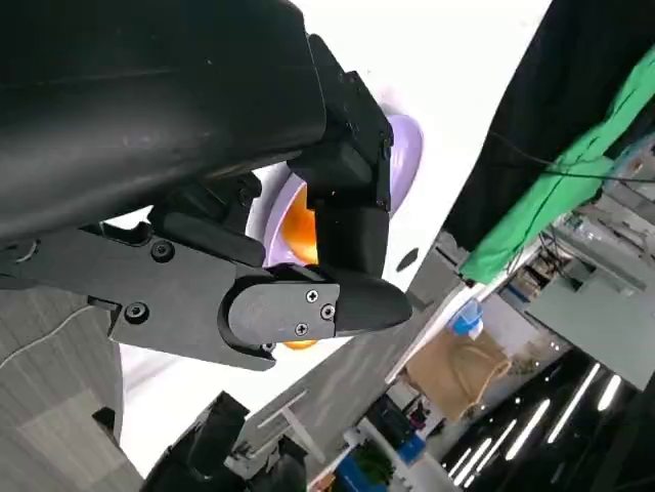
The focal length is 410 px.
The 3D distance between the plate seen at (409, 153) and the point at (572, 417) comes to 463 cm.
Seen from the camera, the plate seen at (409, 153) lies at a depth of 41 cm.
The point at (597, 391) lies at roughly 403 cm from the camera.
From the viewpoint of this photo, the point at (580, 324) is 115 cm away.
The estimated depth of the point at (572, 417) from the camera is 398 cm.
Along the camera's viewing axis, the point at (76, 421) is 156 cm out.
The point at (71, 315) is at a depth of 118 cm.
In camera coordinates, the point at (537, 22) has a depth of 46 cm.
